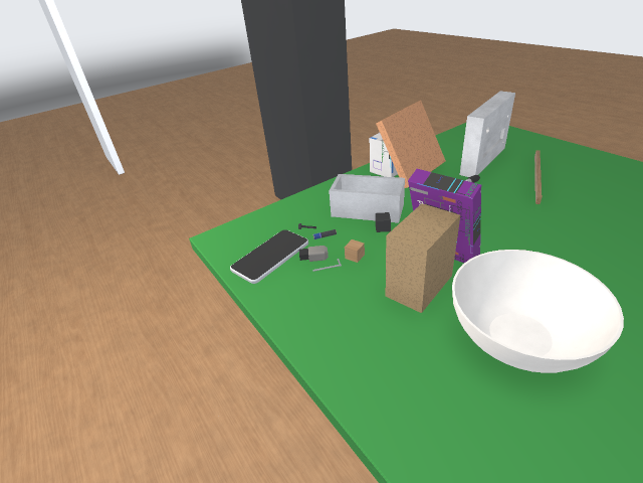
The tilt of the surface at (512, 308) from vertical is 73°.
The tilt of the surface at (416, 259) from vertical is 0°.
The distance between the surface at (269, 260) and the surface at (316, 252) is 8.6 centimeters.
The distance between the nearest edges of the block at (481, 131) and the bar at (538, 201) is 7.5 centimeters.
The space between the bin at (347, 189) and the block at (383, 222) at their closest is 0.6 centimeters.
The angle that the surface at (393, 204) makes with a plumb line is 0°.
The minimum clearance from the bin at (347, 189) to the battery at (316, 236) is 5.4 centimeters.
